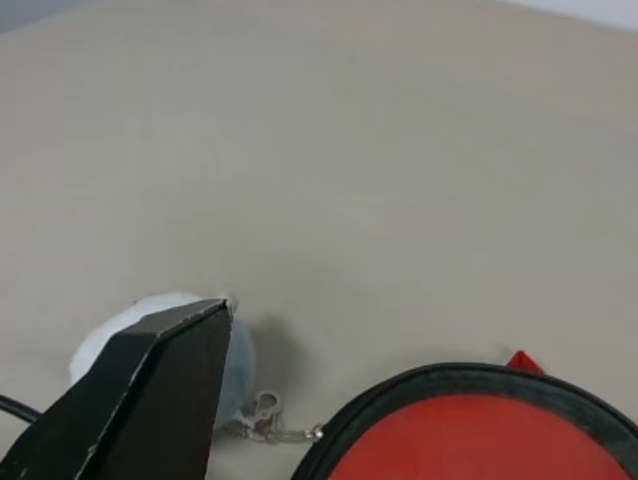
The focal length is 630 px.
Q: The surface at (x=192, y=321) and the surface at (x=503, y=468): which is further from the camera?
A: surface at (x=503, y=468)
Q: The surface at (x=578, y=398) to the surface at (x=192, y=321), how far (cm)? Digits only.
A: 19
Q: Which of the two, the surface at (x=502, y=463) or the surface at (x=84, y=447), is further from the camera?
A: surface at (x=502, y=463)
Q: is the surface at (x=578, y=398) behind the surface at (x=221, y=336) depth-wise
A: Yes.
Q: How far into the scene is the surface at (x=507, y=449), counting from the camera (cm)? Digits only.
A: 22
Q: For the log: distance between the surface at (x=221, y=336) and the surface at (x=84, y=447) (cm)? Digits only.
A: 4
